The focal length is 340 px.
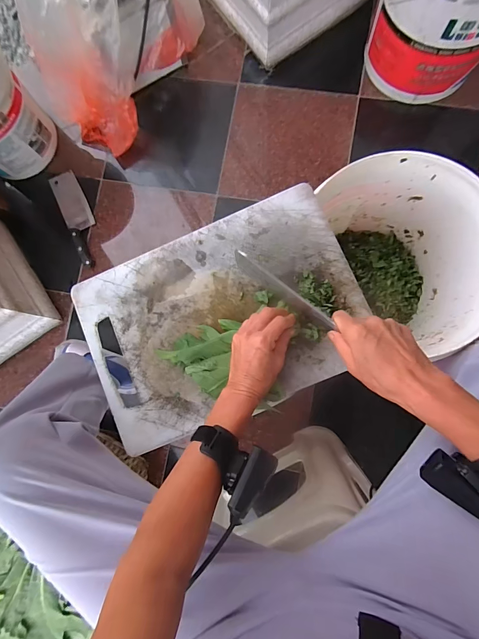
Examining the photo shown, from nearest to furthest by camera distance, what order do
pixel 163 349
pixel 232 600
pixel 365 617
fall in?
pixel 365 617 → pixel 232 600 → pixel 163 349

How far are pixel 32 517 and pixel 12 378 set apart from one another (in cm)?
60.5

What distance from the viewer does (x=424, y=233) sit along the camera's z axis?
661mm

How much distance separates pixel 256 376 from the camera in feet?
1.344

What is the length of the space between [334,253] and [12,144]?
2.678 feet

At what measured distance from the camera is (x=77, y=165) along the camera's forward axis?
924 mm

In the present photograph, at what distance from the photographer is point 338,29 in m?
0.915

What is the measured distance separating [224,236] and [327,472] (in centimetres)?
42.6

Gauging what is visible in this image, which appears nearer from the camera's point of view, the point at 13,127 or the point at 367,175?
the point at 367,175

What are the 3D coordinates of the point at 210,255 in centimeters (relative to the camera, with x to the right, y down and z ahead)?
(-4.3, -9.7, 51.0)

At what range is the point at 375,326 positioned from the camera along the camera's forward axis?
1.112 ft

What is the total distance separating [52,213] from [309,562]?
1.052 metres

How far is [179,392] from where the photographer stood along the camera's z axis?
1.623ft

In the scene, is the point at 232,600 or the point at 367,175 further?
the point at 367,175

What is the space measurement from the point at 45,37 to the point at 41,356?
705 mm

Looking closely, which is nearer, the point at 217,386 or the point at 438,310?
the point at 217,386

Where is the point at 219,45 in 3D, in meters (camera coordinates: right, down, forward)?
(-0.054, -0.736, 0.906)

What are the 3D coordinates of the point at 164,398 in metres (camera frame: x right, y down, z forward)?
(-0.110, 0.116, 0.495)

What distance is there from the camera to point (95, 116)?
844 mm

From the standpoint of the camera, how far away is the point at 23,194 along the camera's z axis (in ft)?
3.248

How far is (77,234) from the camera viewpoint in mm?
866

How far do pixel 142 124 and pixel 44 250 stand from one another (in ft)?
1.540

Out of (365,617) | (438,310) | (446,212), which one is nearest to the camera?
(365,617)
